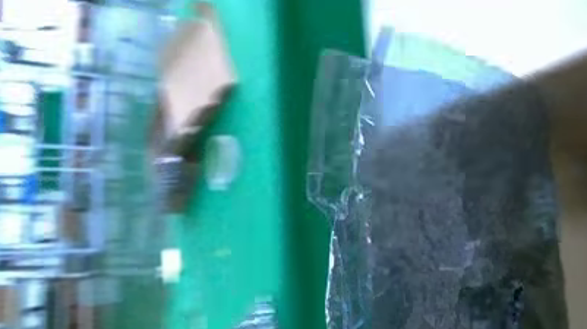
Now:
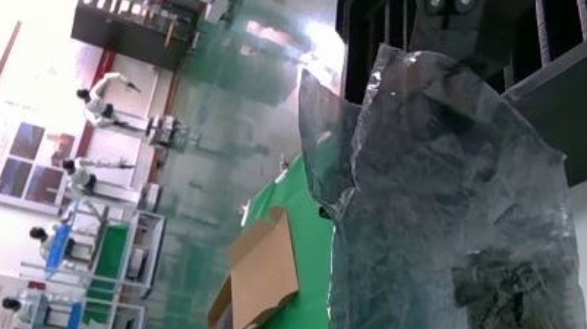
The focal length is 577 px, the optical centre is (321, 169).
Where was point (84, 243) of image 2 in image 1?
[22, 114]
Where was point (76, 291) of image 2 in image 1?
[25, 163]
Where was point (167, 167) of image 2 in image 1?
[95, 24]
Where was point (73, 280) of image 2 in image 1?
[19, 152]
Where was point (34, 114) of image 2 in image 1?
out of view
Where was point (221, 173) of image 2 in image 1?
[154, 24]
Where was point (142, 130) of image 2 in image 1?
out of view
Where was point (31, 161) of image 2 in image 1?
out of view
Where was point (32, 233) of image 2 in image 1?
out of view
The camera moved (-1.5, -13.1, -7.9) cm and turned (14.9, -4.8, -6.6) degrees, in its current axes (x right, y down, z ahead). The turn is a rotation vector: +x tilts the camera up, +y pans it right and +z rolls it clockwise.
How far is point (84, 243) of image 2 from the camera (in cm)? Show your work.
In image 1: (22, 114)
Lens distortion: small
Without the rotation = (22, 114) rotated by (-14.9, 4.8, 6.6) degrees = (80, 234)
Shift in y = 234 - 243 = -9 px, too small to triangulate
Depth ~ 629.6 cm
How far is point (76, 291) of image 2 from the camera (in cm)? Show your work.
In image 1: (25, 163)
Lens distortion: small
Without the rotation = (25, 163) rotated by (-14.9, 4.8, 6.6) degrees = (72, 282)
Shift in y = 282 - 291 = -9 px, too small to triangulate
Depth ~ 628.0 cm
